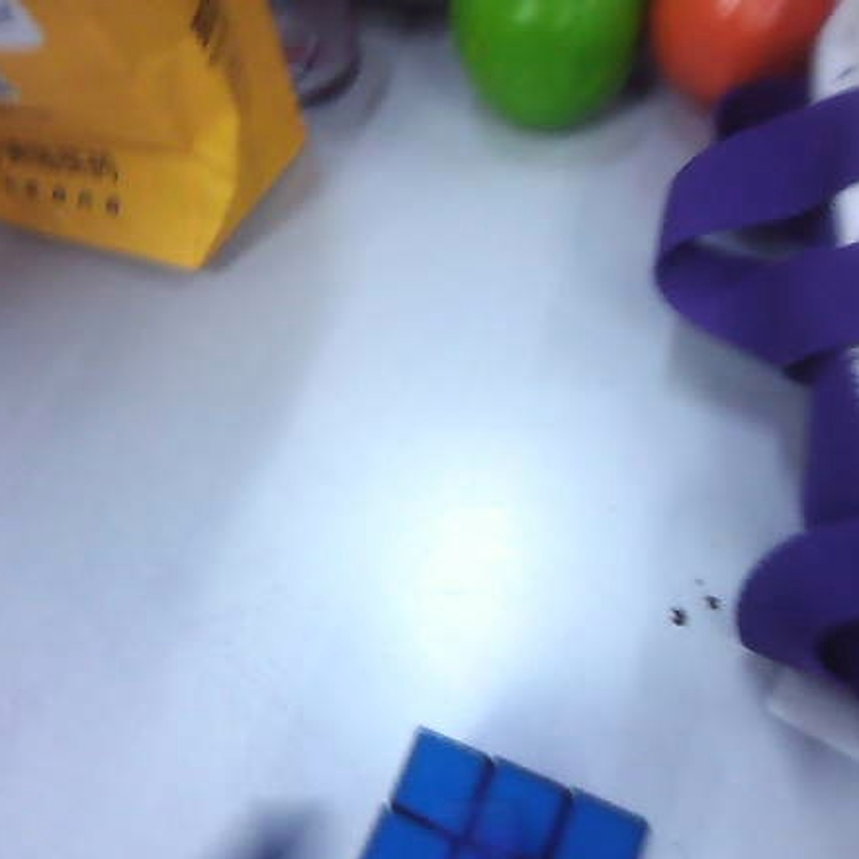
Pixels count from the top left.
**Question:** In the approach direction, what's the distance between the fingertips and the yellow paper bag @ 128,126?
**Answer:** 275 millimetres

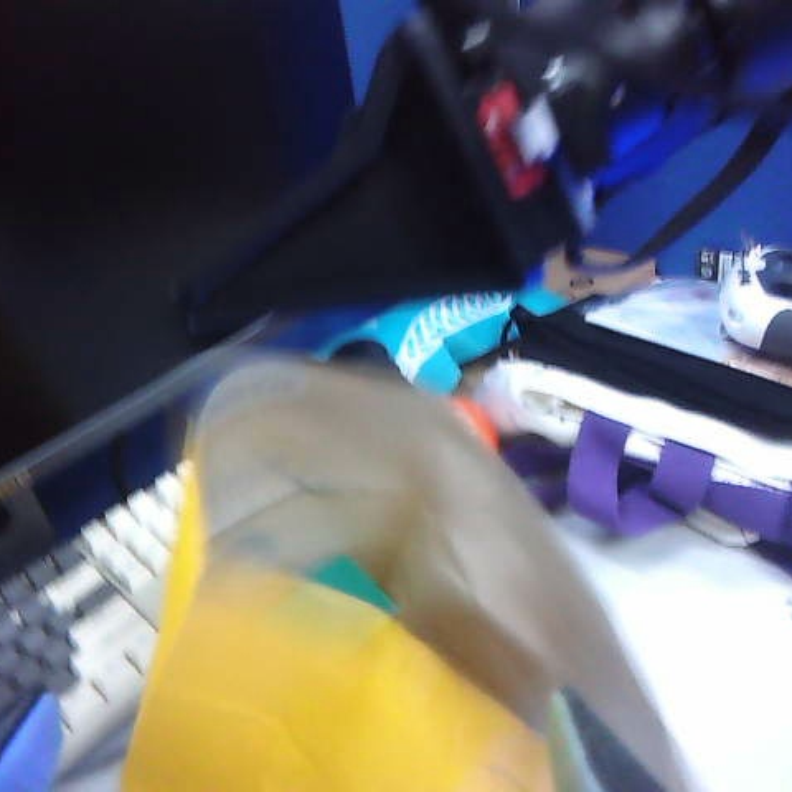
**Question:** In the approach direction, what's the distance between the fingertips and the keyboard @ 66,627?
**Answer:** 282 millimetres

